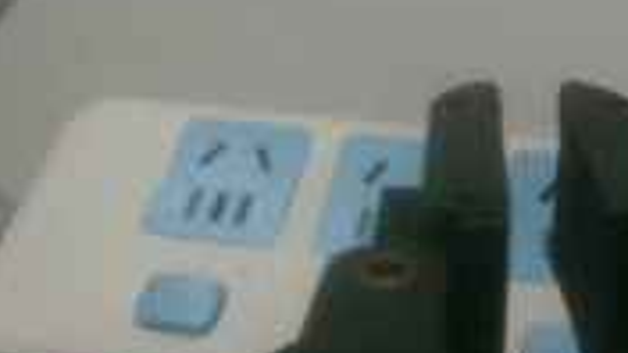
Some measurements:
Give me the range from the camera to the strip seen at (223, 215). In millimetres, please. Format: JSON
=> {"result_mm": 189}
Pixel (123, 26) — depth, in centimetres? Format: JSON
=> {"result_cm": 27.6}
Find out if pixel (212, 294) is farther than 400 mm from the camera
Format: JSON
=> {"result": false}
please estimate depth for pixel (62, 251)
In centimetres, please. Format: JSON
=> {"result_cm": 19.3}
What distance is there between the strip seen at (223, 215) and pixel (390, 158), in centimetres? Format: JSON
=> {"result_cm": 4.1}
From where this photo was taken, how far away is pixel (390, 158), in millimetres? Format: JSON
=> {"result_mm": 188}
